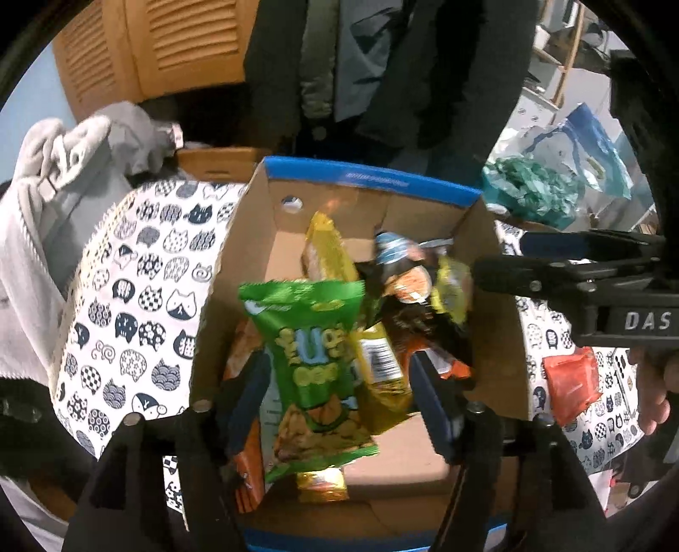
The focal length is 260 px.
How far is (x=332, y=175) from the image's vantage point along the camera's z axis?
233 mm

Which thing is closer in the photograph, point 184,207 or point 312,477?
point 312,477

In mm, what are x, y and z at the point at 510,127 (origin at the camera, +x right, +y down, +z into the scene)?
(508, -467, 531)

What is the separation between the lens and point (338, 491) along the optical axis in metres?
0.17

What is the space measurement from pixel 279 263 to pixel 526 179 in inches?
18.84

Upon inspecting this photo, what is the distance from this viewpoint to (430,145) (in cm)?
47.5

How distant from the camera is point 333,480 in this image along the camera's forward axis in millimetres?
172

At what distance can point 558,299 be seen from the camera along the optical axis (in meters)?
0.07

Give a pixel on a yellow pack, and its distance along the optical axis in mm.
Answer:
(326, 251), 240 mm

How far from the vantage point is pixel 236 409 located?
0.07 meters

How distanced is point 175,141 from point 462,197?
2.602ft

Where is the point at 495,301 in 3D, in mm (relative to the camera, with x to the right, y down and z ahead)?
(140, 13, 201)

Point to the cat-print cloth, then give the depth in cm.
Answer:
[139, 289], 26.4 cm

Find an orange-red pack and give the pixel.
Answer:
(569, 387)

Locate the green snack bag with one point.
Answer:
(313, 365)

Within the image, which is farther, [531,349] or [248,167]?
[248,167]

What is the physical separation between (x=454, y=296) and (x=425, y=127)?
496mm

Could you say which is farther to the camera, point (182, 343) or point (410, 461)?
point (182, 343)

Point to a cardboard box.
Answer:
(497,297)

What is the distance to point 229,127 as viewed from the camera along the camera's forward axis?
0.61 metres

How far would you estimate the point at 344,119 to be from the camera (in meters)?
0.46
